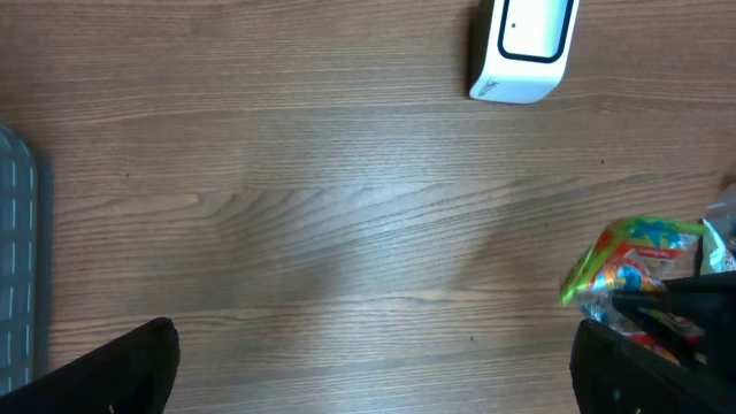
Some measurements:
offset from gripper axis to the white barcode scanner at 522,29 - Right: 15.4 centimeters, up: 7.0 centimeters
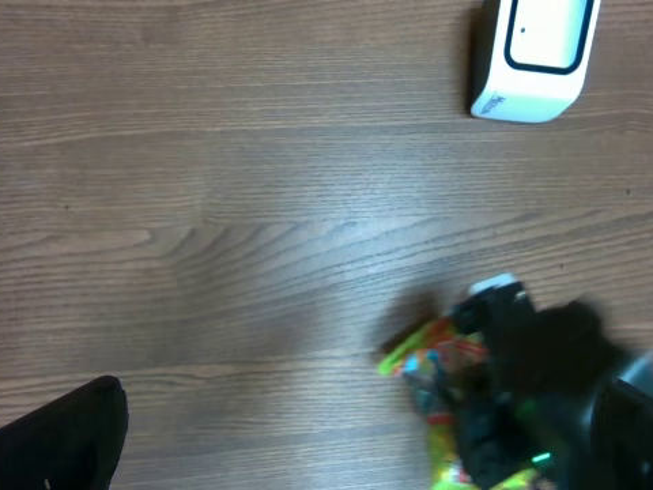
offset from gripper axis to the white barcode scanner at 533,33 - Right: 15.4 centimeters, up: 7.1 centimeters
